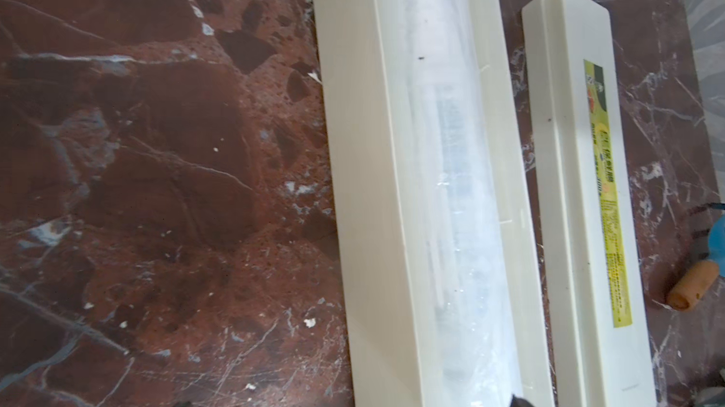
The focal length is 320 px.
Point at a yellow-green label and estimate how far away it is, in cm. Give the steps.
Pixel: (622, 320)
Endpoints: (593, 63), (623, 326)
Apparent size = sqrt((623 - 593)**2 + (326 - 63)**2) = 265 px
True size ~ 21.3 cm
Distance = focal length * true size / apparent size = 320 * 21.3 / 265 = 25.7 cm
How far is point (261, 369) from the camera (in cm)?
16.8
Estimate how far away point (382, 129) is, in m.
0.156
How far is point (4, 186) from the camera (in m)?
0.133
